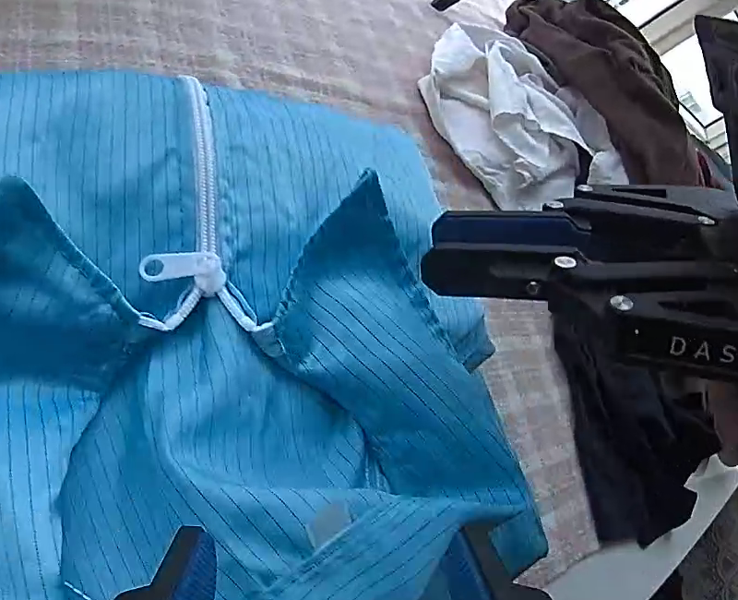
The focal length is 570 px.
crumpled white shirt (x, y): <498, 104>
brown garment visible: yes
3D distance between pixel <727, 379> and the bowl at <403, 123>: not in the image
